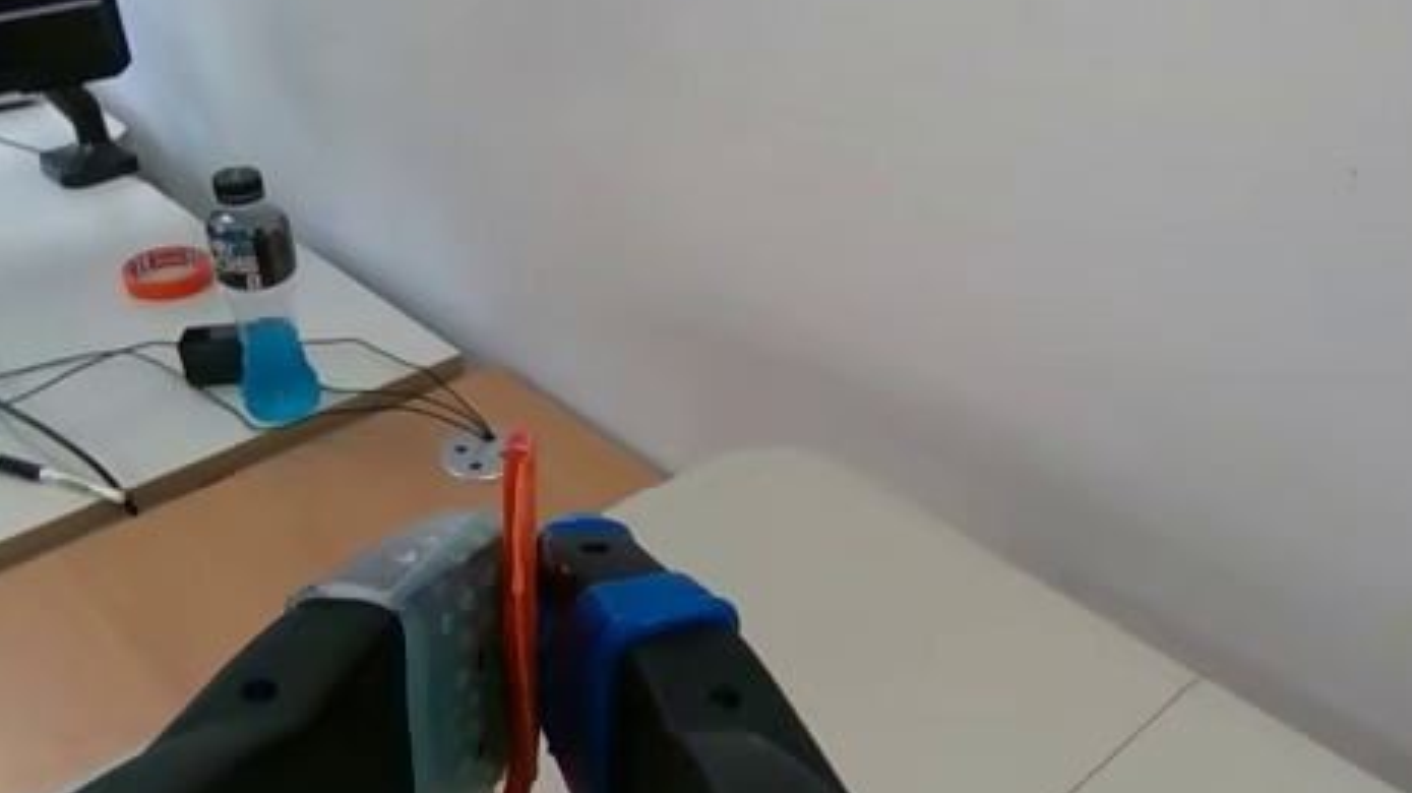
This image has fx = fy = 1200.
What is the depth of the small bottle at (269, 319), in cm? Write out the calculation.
Actual size ≈ 22.7 cm
Edges: (236, 170), (292, 423)
Size in the image = √((292 - 236)² + (423 - 170)²) = 259 px
Distance = focal length × actual size / size in the image = 1200 × 22.7 / 259 = 105.2 cm
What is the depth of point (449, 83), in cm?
104.2
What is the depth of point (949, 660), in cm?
57.2
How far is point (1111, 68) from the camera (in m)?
0.61
